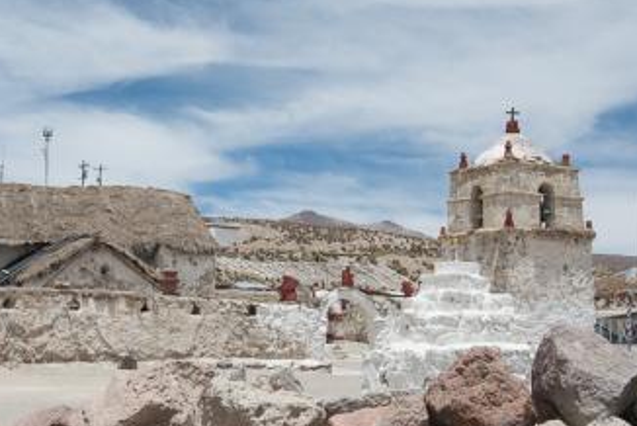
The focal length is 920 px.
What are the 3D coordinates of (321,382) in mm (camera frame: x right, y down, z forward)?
(44, 2948, 15992)

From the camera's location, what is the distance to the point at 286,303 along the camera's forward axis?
66.1 feet

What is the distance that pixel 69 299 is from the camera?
57.1ft

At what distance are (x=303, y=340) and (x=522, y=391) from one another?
53.2 feet

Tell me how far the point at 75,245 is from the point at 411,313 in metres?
15.3

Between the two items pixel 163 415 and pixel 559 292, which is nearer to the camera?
pixel 163 415

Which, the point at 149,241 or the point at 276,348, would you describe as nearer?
the point at 276,348

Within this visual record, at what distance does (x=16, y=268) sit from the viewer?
24300mm

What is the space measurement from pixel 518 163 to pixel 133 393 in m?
27.0

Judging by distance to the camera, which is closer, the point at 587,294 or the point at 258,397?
the point at 258,397

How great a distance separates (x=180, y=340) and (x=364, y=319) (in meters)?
7.96

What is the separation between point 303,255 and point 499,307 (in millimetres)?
45757

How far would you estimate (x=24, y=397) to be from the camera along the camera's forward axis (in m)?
12.8

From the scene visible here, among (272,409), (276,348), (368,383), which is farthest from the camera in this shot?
(276,348)

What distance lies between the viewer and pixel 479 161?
103 feet

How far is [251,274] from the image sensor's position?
4423cm

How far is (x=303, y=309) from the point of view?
20.2m

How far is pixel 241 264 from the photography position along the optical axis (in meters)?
48.1

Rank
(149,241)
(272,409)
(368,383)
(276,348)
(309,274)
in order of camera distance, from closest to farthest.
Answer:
(272,409), (368,383), (276,348), (149,241), (309,274)

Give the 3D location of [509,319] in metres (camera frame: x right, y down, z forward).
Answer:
(2.07, 1.19, 10.51)

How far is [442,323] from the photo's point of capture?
34.0ft

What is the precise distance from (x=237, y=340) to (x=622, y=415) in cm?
1548

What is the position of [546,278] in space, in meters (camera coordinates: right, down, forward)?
(7.02, 2.11, 30.16)
